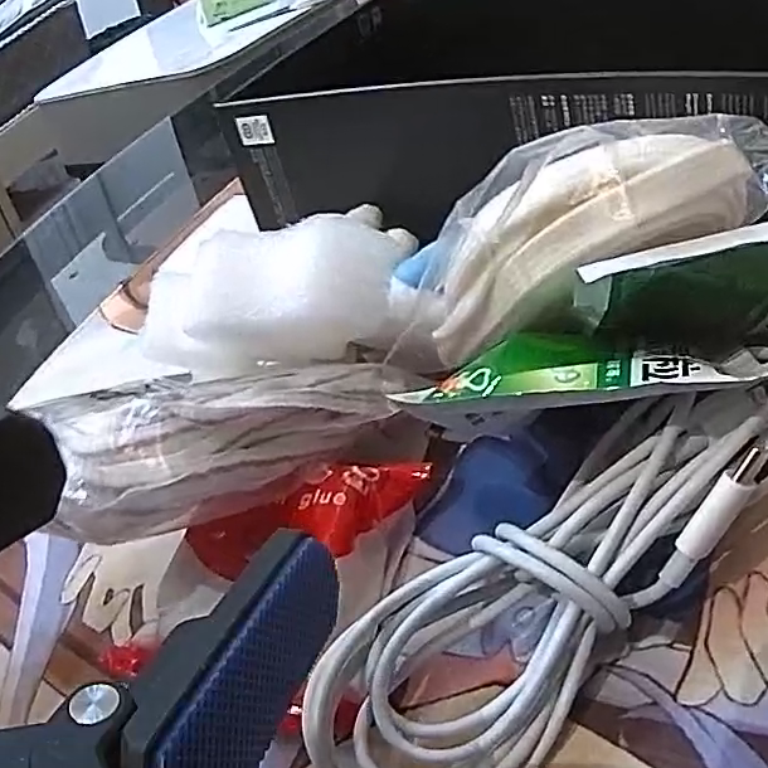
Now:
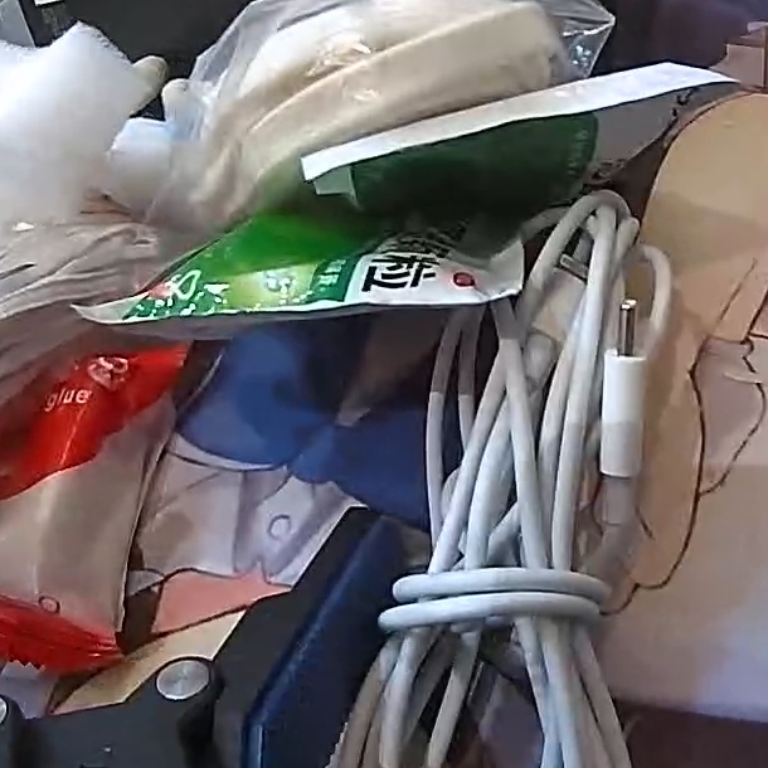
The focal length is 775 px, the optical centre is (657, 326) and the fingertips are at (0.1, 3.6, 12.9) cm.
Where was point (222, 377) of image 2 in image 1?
[456, 489]
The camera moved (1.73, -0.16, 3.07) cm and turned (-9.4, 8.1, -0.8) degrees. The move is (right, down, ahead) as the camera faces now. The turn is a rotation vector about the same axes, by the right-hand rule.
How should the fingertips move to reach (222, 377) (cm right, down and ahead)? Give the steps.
Same point in image 1: (456, 489)
Lens distortion: too large to triangulate
Estimated depth ≈ 14.5 cm
Right of the camera ≈ -9.2 cm
Down from the camera ≈ 1.1 cm
From the fingertips = (right, down, depth) - fingertips = (-9.2, 1.1, 14.5) - (0.1, 3.6, 12.9) = (-9.3, -2.5, 1.6) cm
Between the fingers? no
